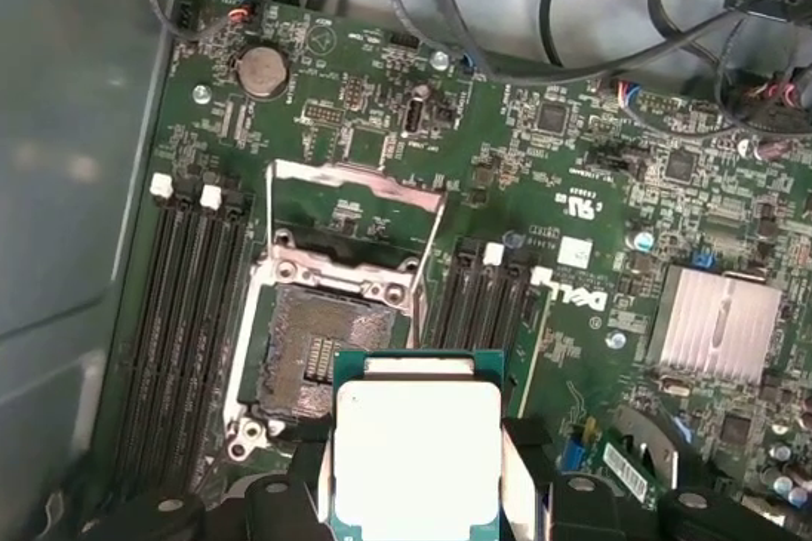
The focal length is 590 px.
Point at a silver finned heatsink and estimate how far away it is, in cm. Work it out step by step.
Position in the image: (714, 326)
Opposite edges: (658, 313), (770, 338)
Size in the image = sqrt((770 - 658)^2 + (338 - 313)^2) = 115 px
Physical size: about 4.7 cm
Distance from the camera = focal length * physical size / size in the image = 590 * 4.7 / 115 = 24.1 cm
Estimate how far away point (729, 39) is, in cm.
24.0
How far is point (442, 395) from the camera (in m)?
0.143
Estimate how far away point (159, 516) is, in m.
0.097
